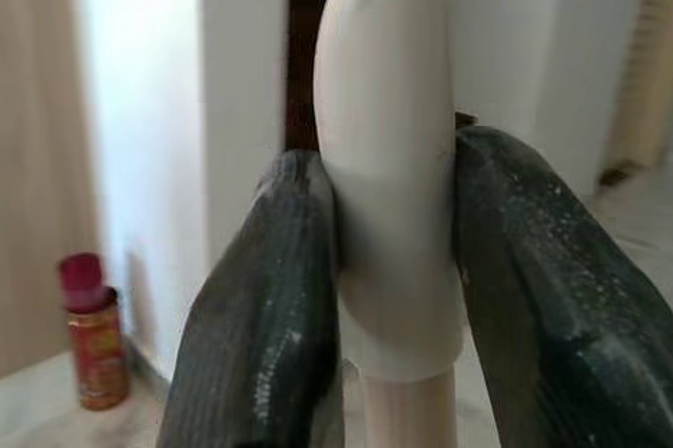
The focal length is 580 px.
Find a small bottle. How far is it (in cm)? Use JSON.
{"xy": [93, 321], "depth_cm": 104.6}
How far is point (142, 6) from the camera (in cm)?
90.4
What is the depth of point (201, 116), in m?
0.86
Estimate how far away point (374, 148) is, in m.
0.08
